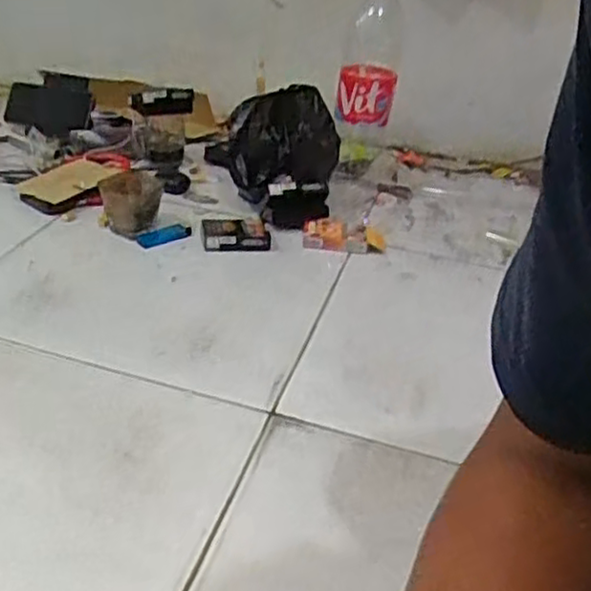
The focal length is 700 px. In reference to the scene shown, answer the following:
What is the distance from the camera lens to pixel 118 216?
88.0 cm

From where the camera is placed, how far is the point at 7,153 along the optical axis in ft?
3.492

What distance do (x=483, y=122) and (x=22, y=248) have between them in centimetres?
79.5

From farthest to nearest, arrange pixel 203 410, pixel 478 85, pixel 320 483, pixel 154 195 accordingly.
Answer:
pixel 478 85
pixel 154 195
pixel 203 410
pixel 320 483

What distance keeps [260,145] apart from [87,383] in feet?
1.552

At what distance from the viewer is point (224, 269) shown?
2.888 ft

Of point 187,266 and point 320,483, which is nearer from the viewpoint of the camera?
point 320,483

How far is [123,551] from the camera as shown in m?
0.512

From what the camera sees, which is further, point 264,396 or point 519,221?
point 519,221

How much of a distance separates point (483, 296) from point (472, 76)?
45.3 centimetres

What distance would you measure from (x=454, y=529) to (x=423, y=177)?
3.099ft

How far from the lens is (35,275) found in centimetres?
78.1

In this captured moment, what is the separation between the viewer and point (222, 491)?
574 millimetres

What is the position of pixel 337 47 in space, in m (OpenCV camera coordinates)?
(0.060, -0.366, 1.070)

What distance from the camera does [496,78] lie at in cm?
120.9

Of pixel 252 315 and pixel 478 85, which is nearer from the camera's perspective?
pixel 252 315

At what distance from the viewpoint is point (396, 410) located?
2.235ft

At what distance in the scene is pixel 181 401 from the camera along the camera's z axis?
2.153 feet

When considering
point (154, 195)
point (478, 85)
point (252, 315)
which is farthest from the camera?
point (478, 85)

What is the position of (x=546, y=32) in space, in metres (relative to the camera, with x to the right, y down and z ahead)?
(0.407, -0.429, 1.213)

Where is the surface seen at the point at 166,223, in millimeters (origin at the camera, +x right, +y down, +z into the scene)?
(-171, -96, 929)

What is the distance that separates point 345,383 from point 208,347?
0.147 meters

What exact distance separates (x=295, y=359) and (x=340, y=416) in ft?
0.298
